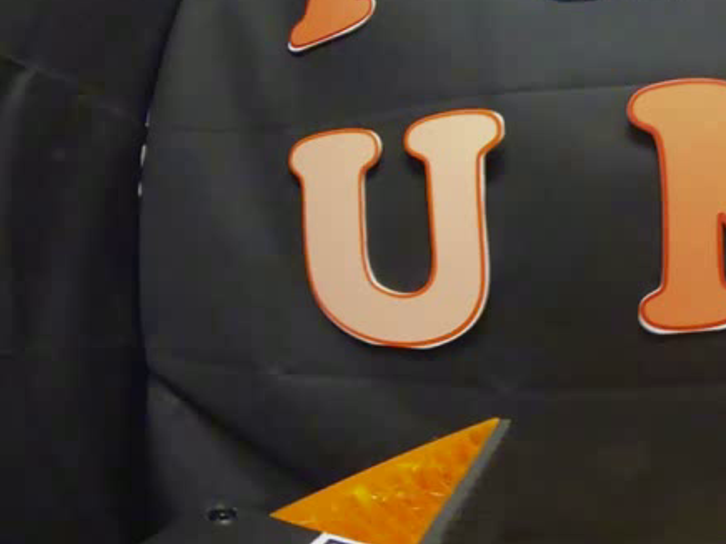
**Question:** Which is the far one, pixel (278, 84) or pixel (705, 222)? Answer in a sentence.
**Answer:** Comparing pixel (705, 222) and pixel (278, 84), the more distant object is pixel (278, 84).

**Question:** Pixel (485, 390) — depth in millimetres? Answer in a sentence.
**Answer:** The estimated depth of pixel (485, 390) from the camera is 659 mm.

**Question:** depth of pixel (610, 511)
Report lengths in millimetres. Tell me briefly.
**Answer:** The distance between the lens and pixel (610, 511) is 610 mm.

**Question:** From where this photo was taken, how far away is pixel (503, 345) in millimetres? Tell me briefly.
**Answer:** The z-distance from the camera to pixel (503, 345) is 637 mm.

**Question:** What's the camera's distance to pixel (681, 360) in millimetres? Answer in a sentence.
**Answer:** As far as I can tell, pixel (681, 360) is 539 mm from the camera.

